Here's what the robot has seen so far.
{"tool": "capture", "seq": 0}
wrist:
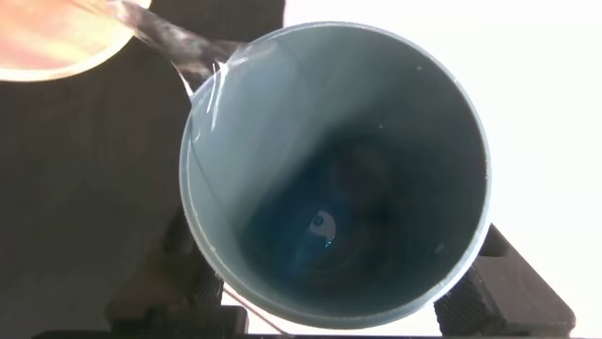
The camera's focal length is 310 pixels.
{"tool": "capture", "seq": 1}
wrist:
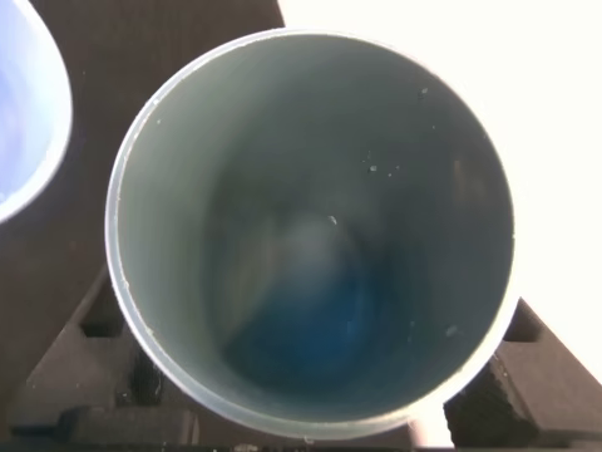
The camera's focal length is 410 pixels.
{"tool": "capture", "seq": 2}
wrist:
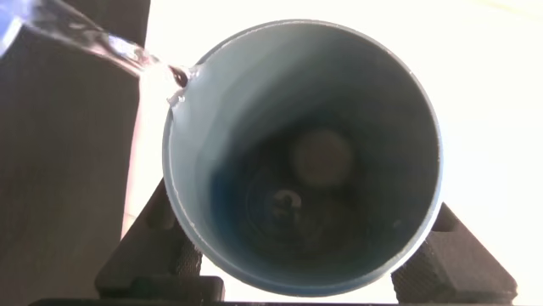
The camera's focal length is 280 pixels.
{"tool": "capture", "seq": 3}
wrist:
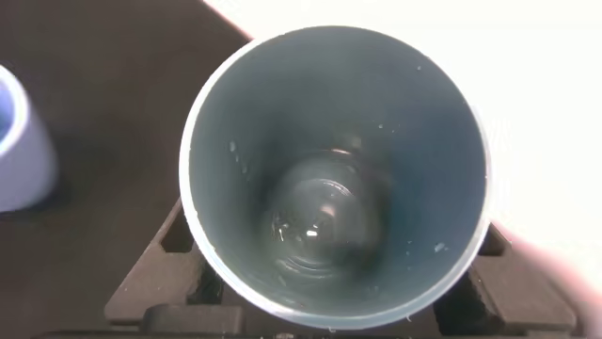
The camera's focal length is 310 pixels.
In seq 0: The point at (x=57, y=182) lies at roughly 21.0 centimetres from the camera.
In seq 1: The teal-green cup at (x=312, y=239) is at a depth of 13.9 centimetres.
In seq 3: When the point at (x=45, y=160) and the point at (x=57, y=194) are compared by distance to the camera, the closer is the point at (x=45, y=160).
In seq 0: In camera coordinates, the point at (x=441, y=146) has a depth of 8.6 centimetres.
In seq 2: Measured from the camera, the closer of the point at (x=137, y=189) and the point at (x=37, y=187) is the point at (x=37, y=187).
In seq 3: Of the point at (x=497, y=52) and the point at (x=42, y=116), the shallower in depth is the point at (x=42, y=116).
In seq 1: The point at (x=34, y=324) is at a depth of 19.1 centimetres.
